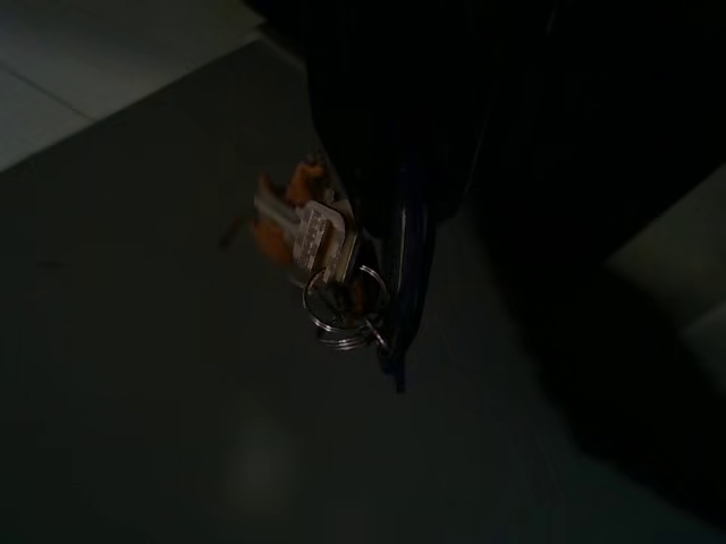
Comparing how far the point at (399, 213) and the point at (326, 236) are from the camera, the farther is the point at (326, 236).
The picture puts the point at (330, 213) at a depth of 9.5 cm.
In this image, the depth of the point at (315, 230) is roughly 10.3 cm.
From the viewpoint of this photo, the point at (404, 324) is 8.6 cm away.
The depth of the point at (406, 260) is 7.9 cm.
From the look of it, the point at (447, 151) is 7.1 cm from the camera.
